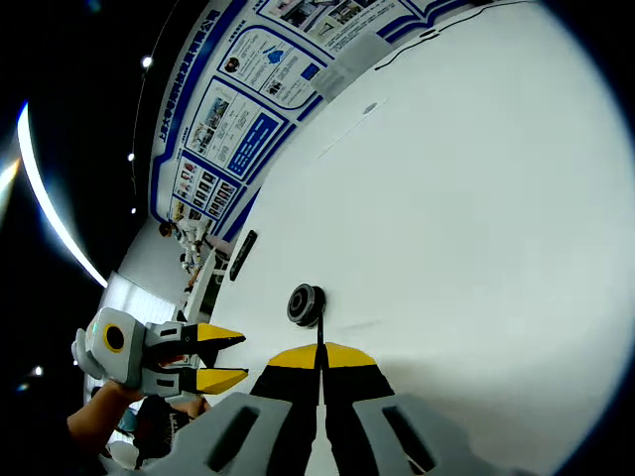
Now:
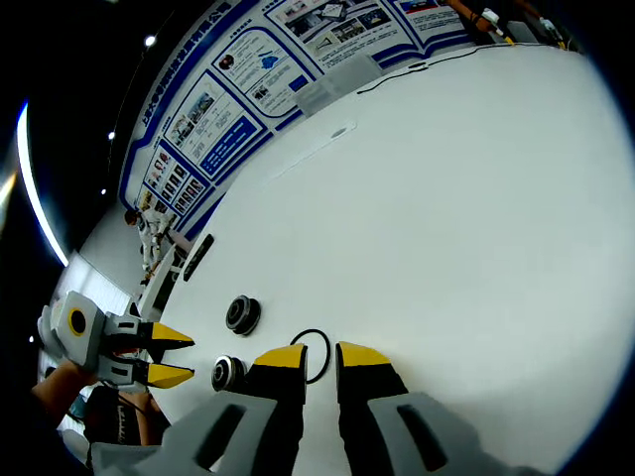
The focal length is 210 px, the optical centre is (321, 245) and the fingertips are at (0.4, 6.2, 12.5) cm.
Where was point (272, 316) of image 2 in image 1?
[339, 304]
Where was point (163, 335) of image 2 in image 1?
[209, 336]
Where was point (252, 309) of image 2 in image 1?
[317, 298]
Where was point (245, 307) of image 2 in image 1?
[309, 296]
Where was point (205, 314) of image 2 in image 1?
[261, 310]
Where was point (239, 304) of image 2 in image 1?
[302, 294]
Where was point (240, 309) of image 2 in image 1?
[304, 299]
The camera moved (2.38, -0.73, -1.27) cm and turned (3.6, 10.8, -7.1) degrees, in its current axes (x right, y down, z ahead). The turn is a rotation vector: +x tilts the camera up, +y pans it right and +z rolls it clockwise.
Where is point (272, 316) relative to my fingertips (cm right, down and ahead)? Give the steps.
Match in image 1: (339, 304)
Lens distortion: too large to triangulate
Depth ≈ 19.6 cm
Right of the camera ≈ -4.9 cm
Down from the camera ≈ 7.1 cm
From the fingertips = (right, down, depth) − fingertips = (-4.9, 7.1, 19.6) − (0.4, 6.2, 12.5) = (-5.3, 0.9, 7.1) cm
Between the fingers? no
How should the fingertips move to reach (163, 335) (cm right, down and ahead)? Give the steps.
Match in image 1: (209, 336)
Lens distortion: too large to triangulate
Depth ≈ 14.9 cm
Right of the camera ≈ -15.6 cm
Down from the camera ≈ 8.9 cm
From the fingertips = (right, down, depth) − fingertips = (-15.6, 8.9, 14.9) − (0.4, 6.2, 12.5) = (-16.0, 2.7, 2.4) cm
Between the fingers? no
